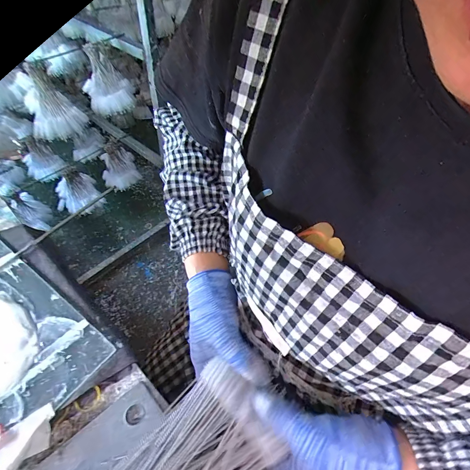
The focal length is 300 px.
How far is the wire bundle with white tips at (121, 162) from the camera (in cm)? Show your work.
Endpoints: (107, 142), (127, 188)
Physical span ~ 22.3 cm
Span in pixels = sqrt((127 - 107)**2 + (188 - 142)**2) = 50 px
Distance = focal length * physical span / span in pixels = 300 * 22.3 / 50 = 133.8 cm
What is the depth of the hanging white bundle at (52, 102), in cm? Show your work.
Endpoints: (39, 65), (39, 139)
Physical span ~ 20.5 cm
Span in pixels = 139 - 65 = 74 px
Distance = focal length * physical span / span in pixels = 300 * 20.5 / 74 = 83.1 cm
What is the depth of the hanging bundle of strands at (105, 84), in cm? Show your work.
Endpoints: (82, 46), (135, 104)
Physical span ~ 24.2 cm
Span in pixels = sqrt((135 - 82)**2 + (104 - 46)**2) = 79 px
Distance = focal length * physical span / span in pixels = 300 * 24.2 / 79 = 91.9 cm
